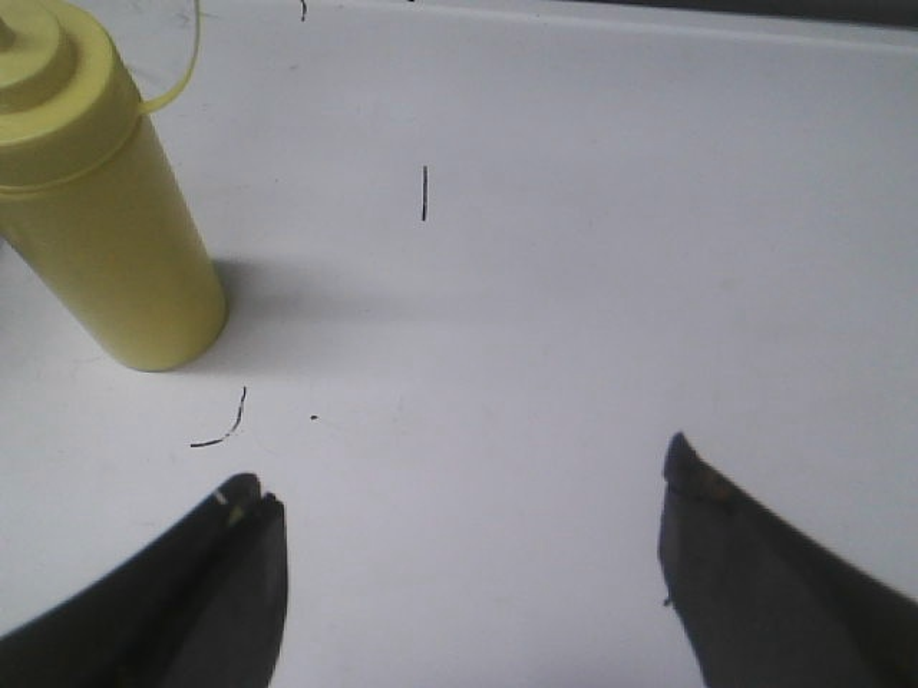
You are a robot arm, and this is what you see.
> how much do we translate the arm in the plane perpendicular to the gripper's axis to target the bottle
Measure in meters.
Left 0.121m, up 0.025m
> What's the remaining forward stroke to the bottle, in meters?
0.130m
